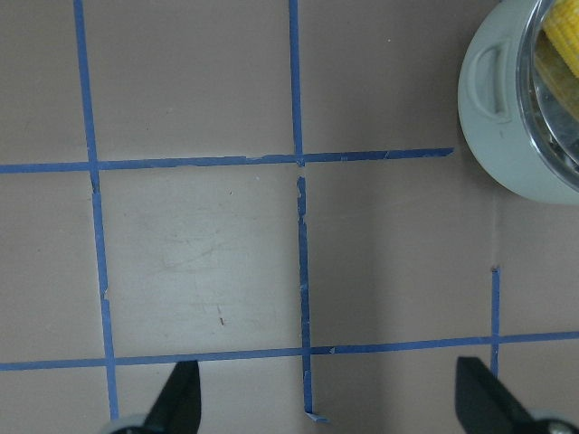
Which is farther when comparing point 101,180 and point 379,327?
point 379,327

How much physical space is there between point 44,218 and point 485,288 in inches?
21.20

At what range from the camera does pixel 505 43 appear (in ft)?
1.237

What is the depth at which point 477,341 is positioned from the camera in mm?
530

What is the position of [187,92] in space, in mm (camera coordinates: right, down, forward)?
(-119, -145, 481)

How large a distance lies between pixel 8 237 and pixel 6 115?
0.141 meters

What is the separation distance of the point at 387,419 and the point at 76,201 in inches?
18.42

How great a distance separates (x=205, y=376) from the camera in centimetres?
52.0

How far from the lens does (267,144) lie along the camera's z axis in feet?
1.613

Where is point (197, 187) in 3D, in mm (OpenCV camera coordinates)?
(-111, -37, 493)

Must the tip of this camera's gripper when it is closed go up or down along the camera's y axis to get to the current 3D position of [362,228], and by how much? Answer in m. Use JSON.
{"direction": "up", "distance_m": 0.046}

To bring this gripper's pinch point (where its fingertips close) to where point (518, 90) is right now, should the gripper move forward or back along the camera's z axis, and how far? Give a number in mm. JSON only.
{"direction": "forward", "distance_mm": 208}

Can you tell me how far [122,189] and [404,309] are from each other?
1.214 feet

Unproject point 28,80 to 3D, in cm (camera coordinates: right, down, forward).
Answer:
(-29.7, -15.7, 47.2)

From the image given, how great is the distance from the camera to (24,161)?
1.580 ft

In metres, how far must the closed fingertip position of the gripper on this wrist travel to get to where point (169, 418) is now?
0.066

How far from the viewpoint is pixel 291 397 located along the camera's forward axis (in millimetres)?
528

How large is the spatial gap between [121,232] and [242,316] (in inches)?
6.89

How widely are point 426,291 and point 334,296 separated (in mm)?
115

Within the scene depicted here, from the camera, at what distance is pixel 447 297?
0.522 m

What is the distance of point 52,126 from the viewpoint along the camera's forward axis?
0.479 metres

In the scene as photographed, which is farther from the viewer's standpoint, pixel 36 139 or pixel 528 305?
pixel 528 305

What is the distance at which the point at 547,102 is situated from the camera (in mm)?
459

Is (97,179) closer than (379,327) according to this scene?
Yes

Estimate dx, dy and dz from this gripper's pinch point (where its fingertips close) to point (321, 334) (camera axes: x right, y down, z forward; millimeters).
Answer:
(24, 87, 360)
